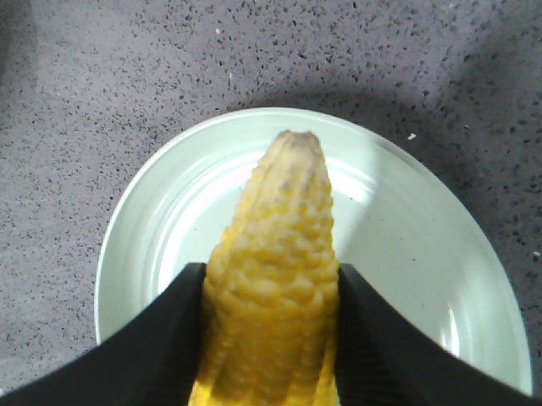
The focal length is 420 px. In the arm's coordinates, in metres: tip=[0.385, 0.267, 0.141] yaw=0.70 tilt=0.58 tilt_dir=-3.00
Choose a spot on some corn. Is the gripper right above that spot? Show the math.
Corn: at (272, 288)
Spot straight below the gripper: (271, 292)
Gap right in the image ≈ 0.009 m
Gap up in the image ≈ 0.008 m
Image right, in the arm's axes = (cos(yaw), sin(yaw)) = (cos(0.70), sin(0.70)) = (0.765, 0.644)
Image up, in the arm's axes = (-sin(yaw), cos(yaw)) = (-0.644, 0.765)
Move = gap right × image right + gap up × image up = 0.009 × (0.765, 0.644) + 0.008 × (-0.644, 0.765) = (0.002, 0.012) m
Goal = tip + move = (0.385, 0.267) + (0.002, 0.012) = (0.387, 0.279) m
Distance to move = √(0.002² + 0.012²) = 0.012 m
Lined up (within 0.02 m)? 0.012 < 0.02, so yes
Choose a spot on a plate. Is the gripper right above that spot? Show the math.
Plate: at (403, 230)
Spot straight below the gripper: (271, 292)
Gap right in the image ≈ 0.024 m
Gap up in the image ≈ 0.011 m
Image right, in the arm's axes = (cos(yaw), sin(yaw)) = (cos(0.70), sin(0.70)) = (0.765, 0.644)
Image up, in the arm's axes = (-sin(yaw), cos(yaw)) = (-0.644, 0.765)
Move = gap right × image right + gap up × image up = 0.024 × (0.765, 0.644) + 0.011 × (-0.644, 0.765) = (0.011, 0.024) m
Goal = tip + move = (0.385, 0.267) + (0.011, 0.024) = (0.396, 0.291) m
Distance to move = √(0.011² + 0.024²) = 0.026 m
Lined up (within 0.02 m)? 0.026 ≥ 0.02, so no
